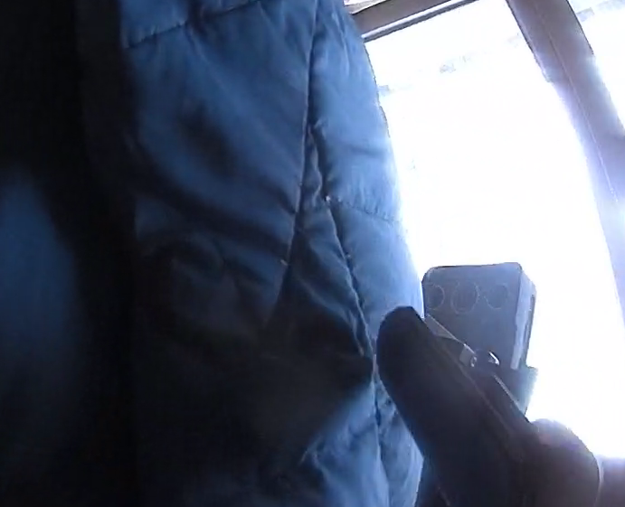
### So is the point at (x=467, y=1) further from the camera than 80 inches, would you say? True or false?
False.

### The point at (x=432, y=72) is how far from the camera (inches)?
Approximately 48.2 inches.

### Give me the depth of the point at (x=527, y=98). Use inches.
Approximately 45.4 inches.

